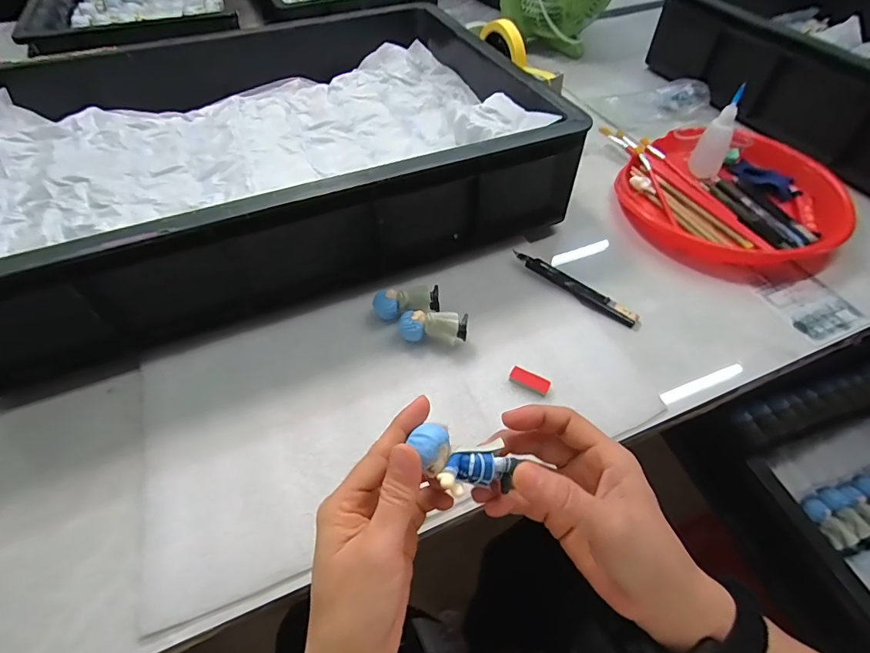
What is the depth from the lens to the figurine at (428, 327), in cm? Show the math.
Edge pixels: (398, 326), (467, 326)
Physical span across the view ≈ 6.3 cm
Span in pixels = 467 - 398 = 69 px
Focal length ≈ 450 px
Depth = focal length · physical span / span in pixels = 450 · 6.3 / 69 = 41.1 cm
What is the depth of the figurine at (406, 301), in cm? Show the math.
Edge pixels: (373, 307), (439, 297)
Physical span across the view ≈ 6.3 cm
Span in pixels = √((439 - 373)² + (307 - 297)²) = 67 px
Depth = focal length · physical span / span in pixels = 450 · 6.3 / 67 = 42.3 cm
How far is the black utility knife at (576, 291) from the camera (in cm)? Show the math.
Edge pixels: (513, 252), (637, 323)
Physical span across the view ≈ 14.5 cm
Span in pixels = √((637 - 513)² + (323 - 252)²) = 143 px
Depth = focal length · physical span / span in pixels = 450 · 14.5 / 143 = 45.6 cm
